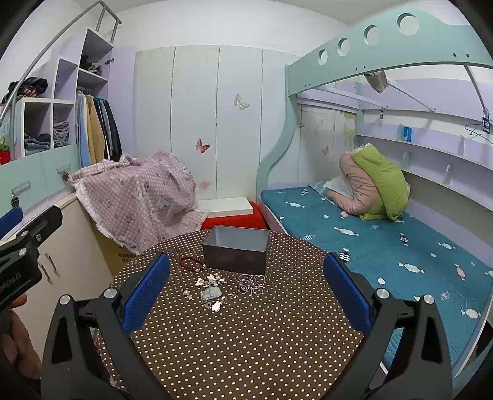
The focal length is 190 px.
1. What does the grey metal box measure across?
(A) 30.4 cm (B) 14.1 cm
(B) 14.1 cm
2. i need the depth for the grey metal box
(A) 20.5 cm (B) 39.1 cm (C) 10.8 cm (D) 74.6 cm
(B) 39.1 cm
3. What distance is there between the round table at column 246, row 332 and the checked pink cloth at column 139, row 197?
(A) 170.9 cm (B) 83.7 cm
(B) 83.7 cm
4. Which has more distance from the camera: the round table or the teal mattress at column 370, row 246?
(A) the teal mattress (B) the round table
(A) the teal mattress
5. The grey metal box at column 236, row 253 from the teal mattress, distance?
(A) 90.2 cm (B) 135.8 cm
(A) 90.2 cm
